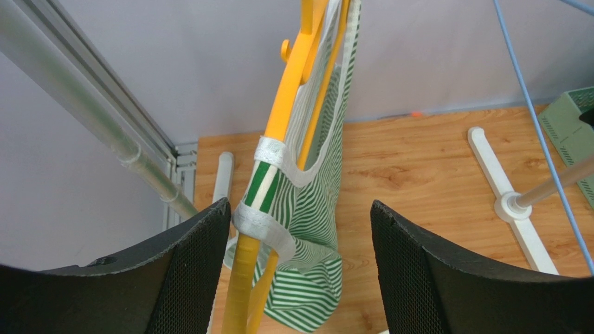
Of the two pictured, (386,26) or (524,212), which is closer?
(386,26)

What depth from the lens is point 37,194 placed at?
0.352 metres

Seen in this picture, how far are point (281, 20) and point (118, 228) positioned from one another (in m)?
0.431

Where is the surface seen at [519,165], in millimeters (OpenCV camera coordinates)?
(476, -10, 649)

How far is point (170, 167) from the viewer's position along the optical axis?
2.311 ft

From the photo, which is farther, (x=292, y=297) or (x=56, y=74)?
(x=292, y=297)

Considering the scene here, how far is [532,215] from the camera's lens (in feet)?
1.965

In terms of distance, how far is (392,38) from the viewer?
0.523 metres

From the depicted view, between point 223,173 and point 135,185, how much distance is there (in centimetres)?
16.9

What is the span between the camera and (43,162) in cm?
36.5

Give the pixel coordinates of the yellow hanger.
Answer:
(293, 76)

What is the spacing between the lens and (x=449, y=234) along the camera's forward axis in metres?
0.588

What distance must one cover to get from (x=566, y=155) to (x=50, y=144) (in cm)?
92.7

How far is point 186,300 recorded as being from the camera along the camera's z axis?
0.094 m

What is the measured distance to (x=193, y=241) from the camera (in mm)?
99

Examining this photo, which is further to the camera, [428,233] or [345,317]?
[345,317]

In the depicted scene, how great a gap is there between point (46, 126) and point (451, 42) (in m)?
0.646

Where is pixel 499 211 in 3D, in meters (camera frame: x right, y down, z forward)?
(0.393, 0.083, 0.592)
